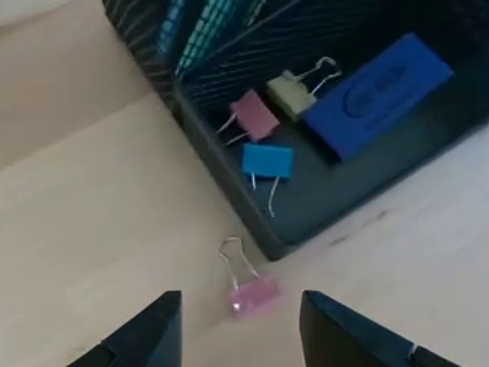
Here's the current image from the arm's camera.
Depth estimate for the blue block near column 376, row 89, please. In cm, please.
around 13.8 centimeters
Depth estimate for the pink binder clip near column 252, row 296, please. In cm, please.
around 13.9 centimeters
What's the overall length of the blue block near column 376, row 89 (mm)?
around 47 millimeters
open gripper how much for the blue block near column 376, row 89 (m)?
around 0.022 meters
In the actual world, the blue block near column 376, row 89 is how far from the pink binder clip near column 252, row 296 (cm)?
around 8.0 centimeters
